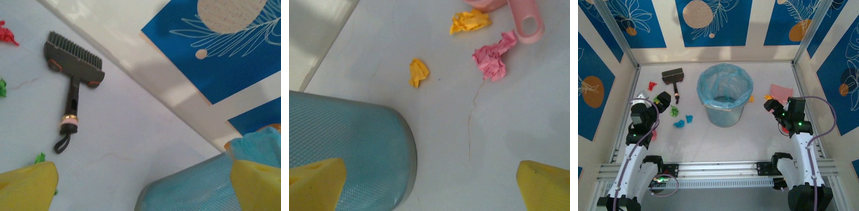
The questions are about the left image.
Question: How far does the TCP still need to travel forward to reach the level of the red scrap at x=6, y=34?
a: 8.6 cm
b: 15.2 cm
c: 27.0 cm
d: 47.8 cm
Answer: c

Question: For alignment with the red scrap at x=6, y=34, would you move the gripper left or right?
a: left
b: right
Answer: a

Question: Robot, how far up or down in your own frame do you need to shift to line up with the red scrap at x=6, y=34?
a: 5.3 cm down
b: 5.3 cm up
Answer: b

